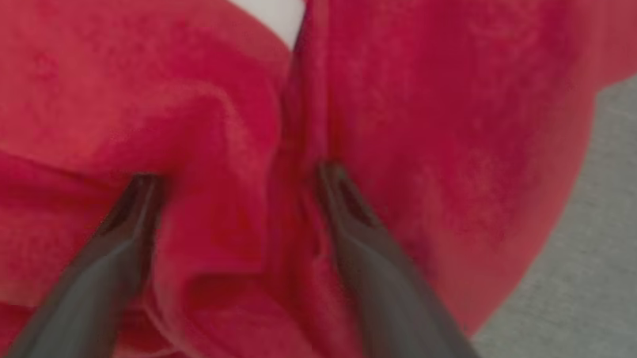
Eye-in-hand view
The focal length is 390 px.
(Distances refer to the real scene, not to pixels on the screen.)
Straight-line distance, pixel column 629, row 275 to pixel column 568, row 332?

My estimate is 0.026 m.

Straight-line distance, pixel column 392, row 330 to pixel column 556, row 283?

My estimate is 0.087 m.

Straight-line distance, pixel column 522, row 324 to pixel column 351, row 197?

My estimate is 0.080 m.

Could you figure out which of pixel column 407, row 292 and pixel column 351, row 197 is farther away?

Pixel column 351, row 197 is more distant.

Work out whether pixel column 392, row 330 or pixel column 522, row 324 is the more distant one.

Pixel column 522, row 324 is deeper.

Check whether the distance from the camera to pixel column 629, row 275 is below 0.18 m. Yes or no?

Yes.

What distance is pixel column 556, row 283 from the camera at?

I'd estimate 0.132 m.

